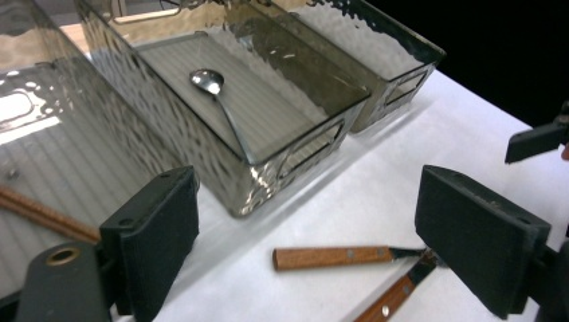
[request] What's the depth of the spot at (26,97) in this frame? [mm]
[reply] 267
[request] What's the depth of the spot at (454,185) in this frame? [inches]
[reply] 3.2
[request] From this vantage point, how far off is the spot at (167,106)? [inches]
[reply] 9.0
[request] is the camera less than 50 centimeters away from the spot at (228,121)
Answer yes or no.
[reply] yes
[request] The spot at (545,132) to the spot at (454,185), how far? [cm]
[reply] 20.8
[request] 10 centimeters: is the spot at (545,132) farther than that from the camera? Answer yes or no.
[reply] yes
